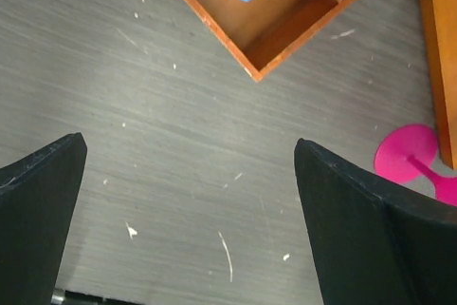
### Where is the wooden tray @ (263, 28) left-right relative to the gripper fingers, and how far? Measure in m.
0.062 metres right.

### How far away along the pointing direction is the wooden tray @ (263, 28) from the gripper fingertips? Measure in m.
Approximately 0.176 metres.

